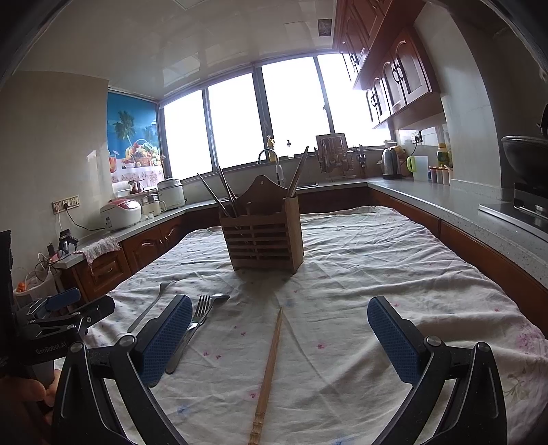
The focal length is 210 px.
Pixel (201, 97): how much farther than pixel (121, 220)? Measure in m.
Answer:
0.82 meters.
Pixel (170, 99) and pixel (408, 358): which of them is farther from the lens?
Answer:
Pixel (170, 99).
What's the depth of pixel (345, 60) in this frame? Measure in m.
Answer:
1.45 meters.
Checking: how far is pixel (450, 310) from my camera right now? Measure in m.
Answer:
0.19 meters.
Guess how far pixel (270, 283) is from the lens. Measure in m.
Answer:
0.36 meters.
